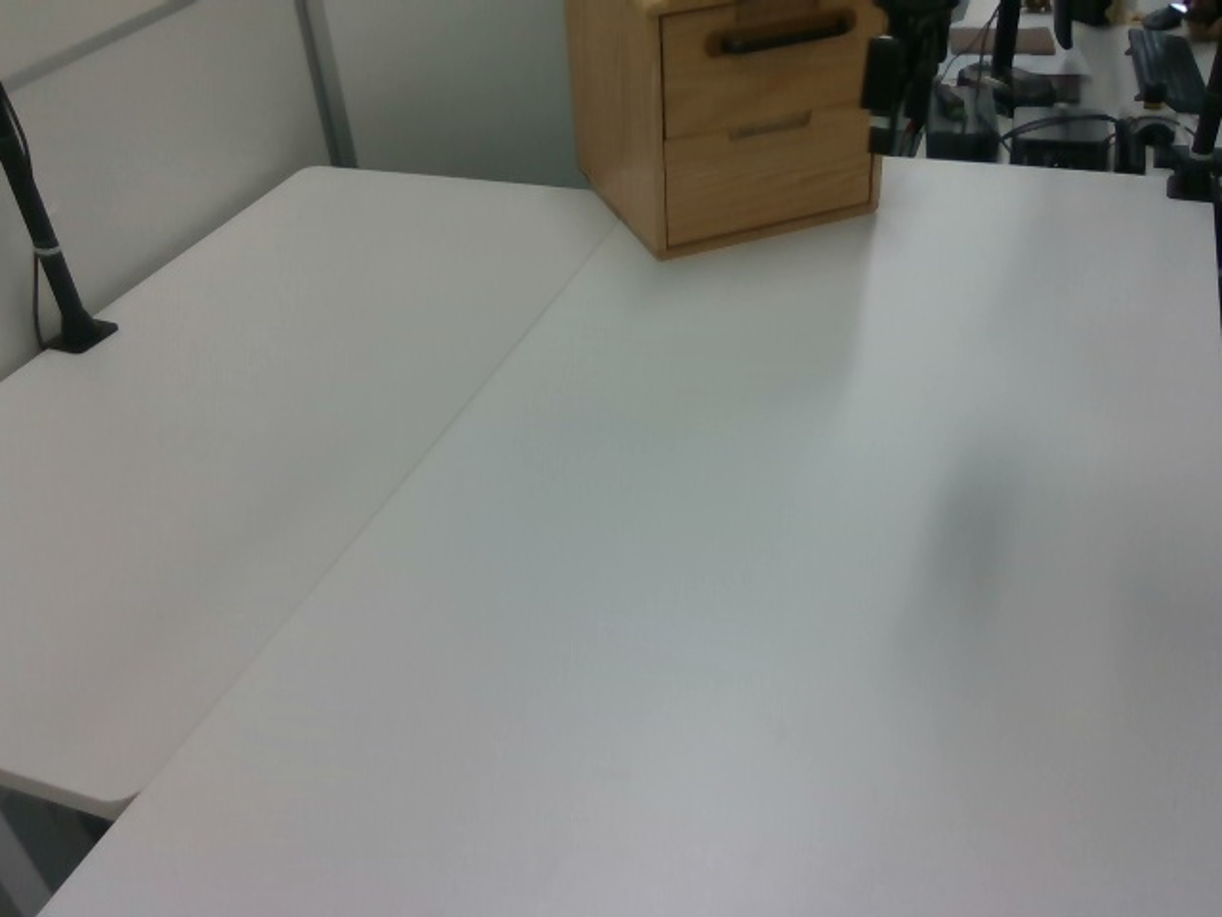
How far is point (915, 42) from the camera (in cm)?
97.7
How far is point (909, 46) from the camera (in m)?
0.968
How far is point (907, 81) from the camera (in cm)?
97.8
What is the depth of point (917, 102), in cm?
107.1
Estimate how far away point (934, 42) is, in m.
1.001
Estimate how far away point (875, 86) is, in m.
0.989
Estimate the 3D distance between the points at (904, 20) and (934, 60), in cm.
8.3
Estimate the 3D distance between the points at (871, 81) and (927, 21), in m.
0.083
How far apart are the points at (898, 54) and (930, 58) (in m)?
0.097
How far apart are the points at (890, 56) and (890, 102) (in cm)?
3.7
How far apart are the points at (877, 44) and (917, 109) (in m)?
0.144
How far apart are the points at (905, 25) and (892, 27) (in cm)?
1.1
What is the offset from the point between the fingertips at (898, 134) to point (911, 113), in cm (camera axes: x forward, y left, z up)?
2.9, -1.9, 2.7
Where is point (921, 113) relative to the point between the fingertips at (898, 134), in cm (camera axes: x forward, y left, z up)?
2.4, -2.7, 2.6
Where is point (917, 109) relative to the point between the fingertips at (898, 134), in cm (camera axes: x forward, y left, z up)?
2.4, -2.3, 3.0
